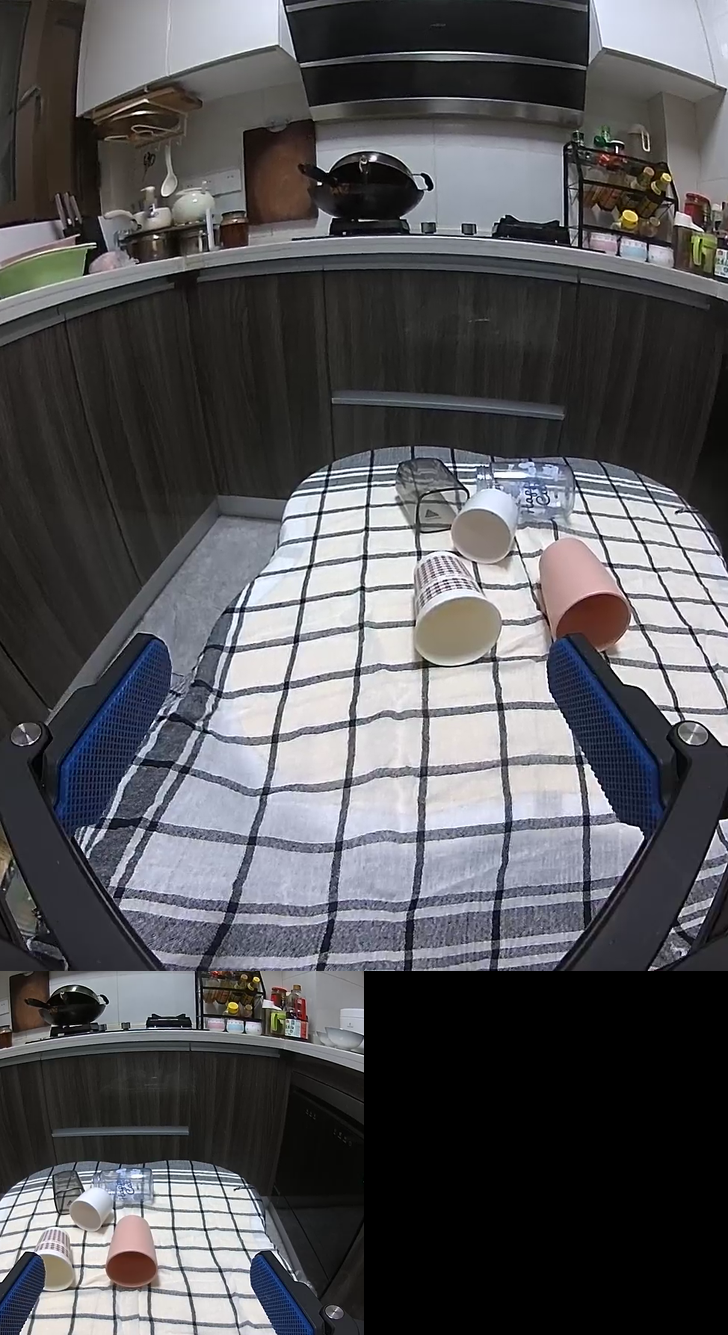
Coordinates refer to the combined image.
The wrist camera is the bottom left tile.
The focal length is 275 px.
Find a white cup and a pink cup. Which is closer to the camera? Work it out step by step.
White cup: pixel (92, 1209), depth ≈ 47.9 cm
Pink cup: pixel (131, 1251), depth ≈ 36.2 cm
Compare the depths: 36.2 < 47.9
Answer: pink cup
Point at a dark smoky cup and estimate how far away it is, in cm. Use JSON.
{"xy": [66, 1190], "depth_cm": 53.6}
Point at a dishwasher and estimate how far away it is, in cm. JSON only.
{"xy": [330, 1157], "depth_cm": 68.4}
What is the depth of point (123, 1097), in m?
1.059
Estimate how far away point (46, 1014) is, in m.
1.067
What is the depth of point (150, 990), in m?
1.282
